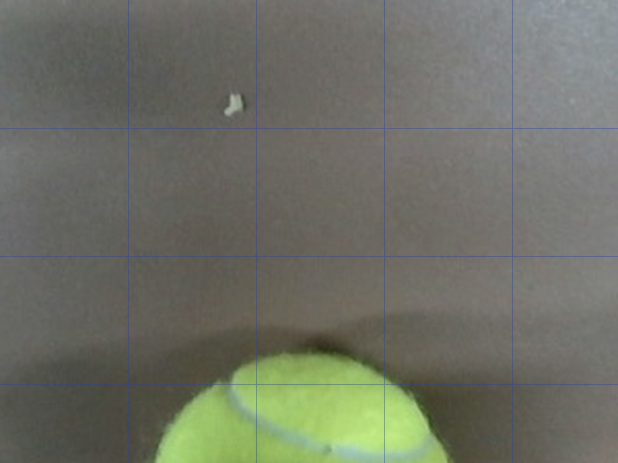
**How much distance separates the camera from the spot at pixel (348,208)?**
19.1 centimeters

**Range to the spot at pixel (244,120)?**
18.8 centimeters

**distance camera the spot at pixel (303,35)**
18.2 centimeters

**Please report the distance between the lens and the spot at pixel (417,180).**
18.8 centimeters

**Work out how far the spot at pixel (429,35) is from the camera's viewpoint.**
17.9 centimeters

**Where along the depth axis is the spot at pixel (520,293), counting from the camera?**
19.2 centimeters

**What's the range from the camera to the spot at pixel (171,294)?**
20.1 centimeters

